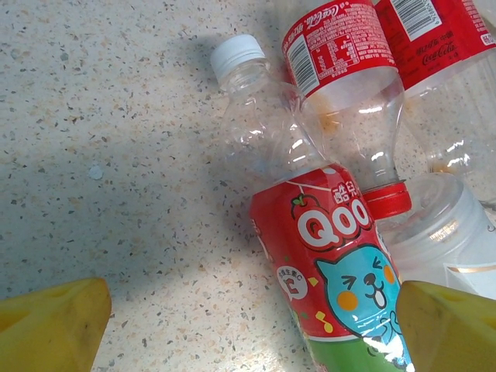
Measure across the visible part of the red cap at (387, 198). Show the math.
True size ~ 1.7 cm
Edge pixels: (384, 187), (392, 215)
Size in pixels = sqrt((392 - 384)**2 + (215 - 187)**2) = 29 px
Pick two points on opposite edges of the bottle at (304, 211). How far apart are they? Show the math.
True size ~ 5.6 cm
Edge pixels: (257, 233), (358, 187)
Size in pixels = sqrt((358 - 257)**2 + (233 - 187)**2) = 111 px
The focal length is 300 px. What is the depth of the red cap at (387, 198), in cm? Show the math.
Depth = focal length * true size / size in pixels = 300 * 1.7 / 29 = 17.6 cm
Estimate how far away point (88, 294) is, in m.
0.08
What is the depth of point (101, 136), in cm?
17.0
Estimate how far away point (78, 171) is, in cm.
16.2
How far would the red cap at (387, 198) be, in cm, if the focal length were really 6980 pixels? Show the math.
Depth = focal length * true size / size in pixels = 6980 * 1.7 / 29 = 409.2 cm
